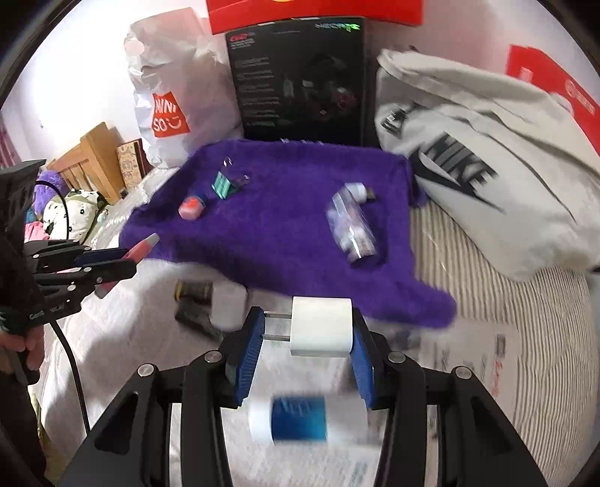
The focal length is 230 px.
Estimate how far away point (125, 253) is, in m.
0.171
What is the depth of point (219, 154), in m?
0.343
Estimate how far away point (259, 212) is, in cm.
27.2
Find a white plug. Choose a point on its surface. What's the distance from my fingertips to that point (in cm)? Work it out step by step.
Where the fingertips would meet: pixel (306, 318), depth ≈ 12.9 cm
White plug: pixel (322, 327), depth ≈ 9.8 cm
Forward = object depth - fingertip depth = 9.8 - 12.9 = -3.1 cm
Right of the fingertips ≈ 0.7 cm
Down from the fingertips ≈ -0.5 cm
Distance = sqrt(forward^2 + right^2 + down^2) = sqrt((-3.1)^2 + 0.7^2 + (-0.5)^2) = 3.2 cm
